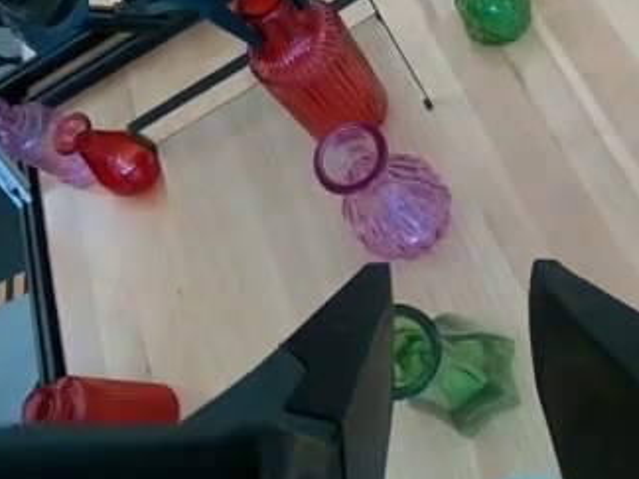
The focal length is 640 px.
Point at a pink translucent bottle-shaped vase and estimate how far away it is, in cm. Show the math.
Pixel: (391, 188)
Edge pixels: (346, 217), (419, 159)
Size in the image = sqrt((419 - 346)^2 + (217 - 159)^2) = 93 px
Actual size: about 5.1 cm
Depth = focal length * actual size / size in the image = 640 * 5.1 / 93 = 35.1 cm
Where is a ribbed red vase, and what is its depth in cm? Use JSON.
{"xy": [75, 401], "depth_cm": 47.6}
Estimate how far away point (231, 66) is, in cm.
46.3
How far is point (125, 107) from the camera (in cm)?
72.9
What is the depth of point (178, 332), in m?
0.603
